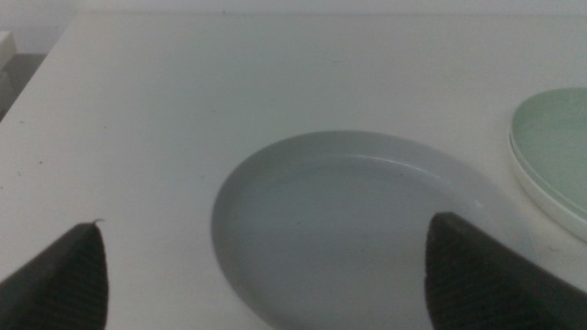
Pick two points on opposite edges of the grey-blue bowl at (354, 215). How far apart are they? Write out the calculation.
Physical size ≈ 18.2 cm
Opposite edges: (211, 230), (526, 230)
Size in the image = 526 − 211 = 315 px
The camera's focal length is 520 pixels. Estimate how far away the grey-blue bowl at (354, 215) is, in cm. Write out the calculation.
Depth = focal length × physical size ÷ size in the image = 520 × 18.2 ÷ 315 = 30.0 cm
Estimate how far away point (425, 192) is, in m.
0.348
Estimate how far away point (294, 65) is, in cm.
50.1
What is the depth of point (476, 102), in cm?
44.5
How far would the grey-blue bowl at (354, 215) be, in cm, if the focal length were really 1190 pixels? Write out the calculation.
Depth = focal length × physical size ÷ size in the image = 1190 × 18.2 ÷ 315 = 68.8 cm
